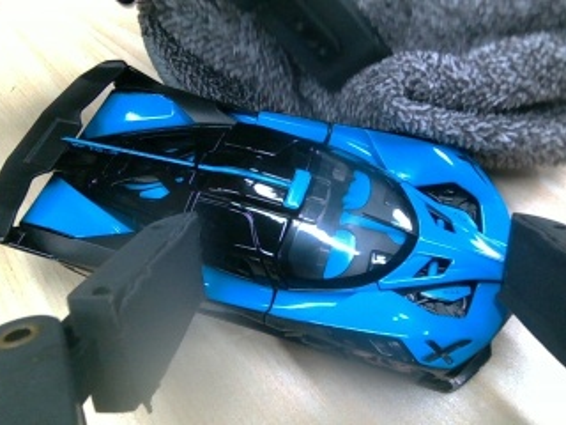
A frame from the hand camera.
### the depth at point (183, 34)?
Somewhere near 123mm.

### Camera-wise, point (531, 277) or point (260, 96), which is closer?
It's point (531, 277).

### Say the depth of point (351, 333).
It's about 86mm away.

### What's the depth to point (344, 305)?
Roughly 89mm from the viewpoint.

